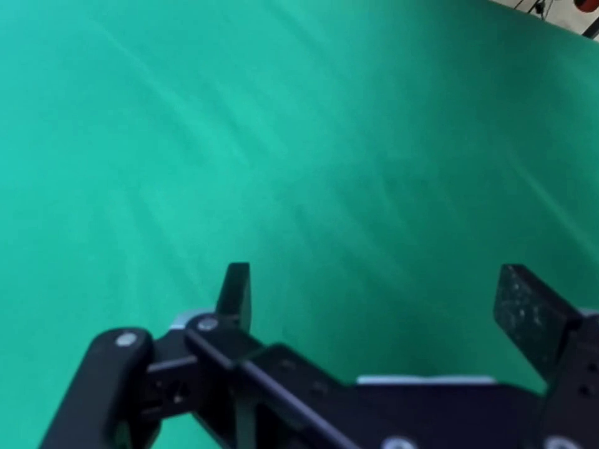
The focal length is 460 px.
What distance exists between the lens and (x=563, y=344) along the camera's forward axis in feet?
0.407

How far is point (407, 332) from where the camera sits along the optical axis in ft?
1.000

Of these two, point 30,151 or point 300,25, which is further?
point 300,25

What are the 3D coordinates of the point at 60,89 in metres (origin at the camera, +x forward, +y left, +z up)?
(0.342, 0.180, 0.102)

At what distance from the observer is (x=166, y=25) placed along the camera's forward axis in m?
0.376

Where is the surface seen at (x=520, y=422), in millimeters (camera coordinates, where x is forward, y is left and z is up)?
(85, -41, -37)

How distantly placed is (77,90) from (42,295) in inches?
6.22

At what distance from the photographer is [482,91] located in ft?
1.270

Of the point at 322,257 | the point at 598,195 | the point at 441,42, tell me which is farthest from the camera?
the point at 441,42

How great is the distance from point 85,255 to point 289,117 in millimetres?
178

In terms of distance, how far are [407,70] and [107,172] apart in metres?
0.253

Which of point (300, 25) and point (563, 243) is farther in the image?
point (300, 25)

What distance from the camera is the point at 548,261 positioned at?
33.6cm

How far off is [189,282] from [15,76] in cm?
21.1

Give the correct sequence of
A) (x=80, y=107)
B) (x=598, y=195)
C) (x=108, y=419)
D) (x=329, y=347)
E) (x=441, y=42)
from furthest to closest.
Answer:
(x=441, y=42) > (x=598, y=195) > (x=80, y=107) > (x=329, y=347) > (x=108, y=419)

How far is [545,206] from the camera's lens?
35.3 cm

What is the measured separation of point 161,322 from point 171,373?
0.188 m

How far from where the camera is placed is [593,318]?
0.396ft

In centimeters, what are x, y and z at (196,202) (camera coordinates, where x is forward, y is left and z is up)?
(32.1, 7.3, 1.6)

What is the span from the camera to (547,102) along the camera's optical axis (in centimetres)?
39.2

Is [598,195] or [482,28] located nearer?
[598,195]

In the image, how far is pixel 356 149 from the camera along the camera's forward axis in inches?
13.84

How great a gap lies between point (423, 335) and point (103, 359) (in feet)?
0.804
